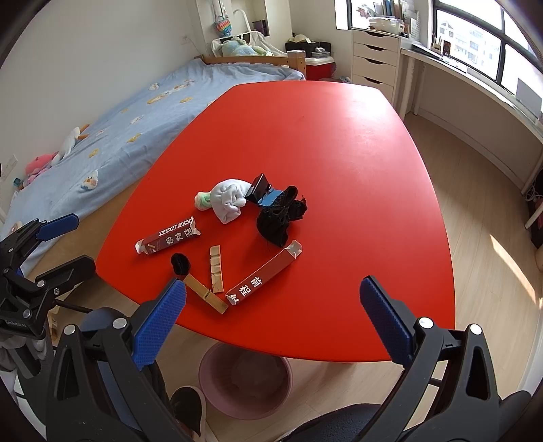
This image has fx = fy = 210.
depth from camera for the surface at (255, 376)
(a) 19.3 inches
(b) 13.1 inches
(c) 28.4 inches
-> a
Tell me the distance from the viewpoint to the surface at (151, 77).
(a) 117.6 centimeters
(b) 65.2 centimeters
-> a
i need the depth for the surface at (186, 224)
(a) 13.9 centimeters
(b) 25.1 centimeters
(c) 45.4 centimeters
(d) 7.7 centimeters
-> b
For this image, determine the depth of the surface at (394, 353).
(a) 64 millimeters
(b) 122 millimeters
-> a
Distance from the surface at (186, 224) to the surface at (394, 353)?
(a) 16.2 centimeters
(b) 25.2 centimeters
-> b
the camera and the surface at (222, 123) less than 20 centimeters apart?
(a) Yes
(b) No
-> b
